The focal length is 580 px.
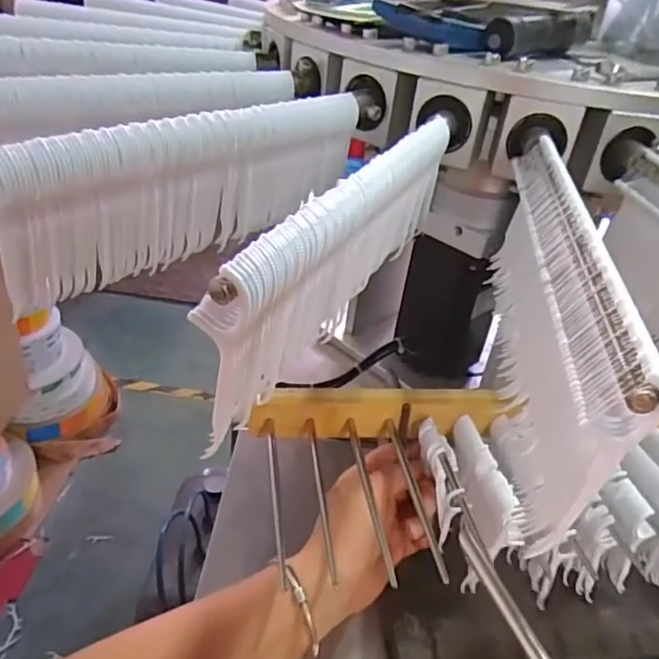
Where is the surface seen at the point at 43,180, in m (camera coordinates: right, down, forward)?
(-0.105, -0.055, 0.213)

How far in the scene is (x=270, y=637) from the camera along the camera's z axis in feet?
1.09

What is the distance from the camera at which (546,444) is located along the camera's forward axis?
1.225ft

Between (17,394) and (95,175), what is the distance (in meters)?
1.48

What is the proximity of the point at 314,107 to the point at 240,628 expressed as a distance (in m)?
0.29

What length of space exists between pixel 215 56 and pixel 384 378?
14.10 inches

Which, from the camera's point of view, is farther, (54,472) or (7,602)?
(54,472)

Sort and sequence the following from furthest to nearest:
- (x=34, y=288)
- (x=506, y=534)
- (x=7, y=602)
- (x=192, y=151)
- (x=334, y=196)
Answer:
(x=7, y=602) > (x=506, y=534) > (x=192, y=151) > (x=34, y=288) > (x=334, y=196)

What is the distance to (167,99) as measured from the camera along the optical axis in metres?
0.33

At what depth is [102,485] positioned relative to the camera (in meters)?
1.76

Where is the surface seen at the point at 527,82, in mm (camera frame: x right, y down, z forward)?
(108, -135, 317)

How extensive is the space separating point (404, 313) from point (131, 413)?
1491 mm

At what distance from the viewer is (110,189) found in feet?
0.79

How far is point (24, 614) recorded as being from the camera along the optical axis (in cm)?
135.1

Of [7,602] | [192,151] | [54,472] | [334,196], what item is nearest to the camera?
[334,196]

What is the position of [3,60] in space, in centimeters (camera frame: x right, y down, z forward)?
(-19.8, -16.3, 35.3)

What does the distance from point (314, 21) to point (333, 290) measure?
9.37 inches

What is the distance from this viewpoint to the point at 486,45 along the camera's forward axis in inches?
13.65

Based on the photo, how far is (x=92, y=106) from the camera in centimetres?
30.5

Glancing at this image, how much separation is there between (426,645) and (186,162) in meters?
0.34

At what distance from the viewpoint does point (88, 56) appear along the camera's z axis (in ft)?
1.22

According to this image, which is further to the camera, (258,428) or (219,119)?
(258,428)

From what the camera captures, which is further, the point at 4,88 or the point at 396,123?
the point at 396,123
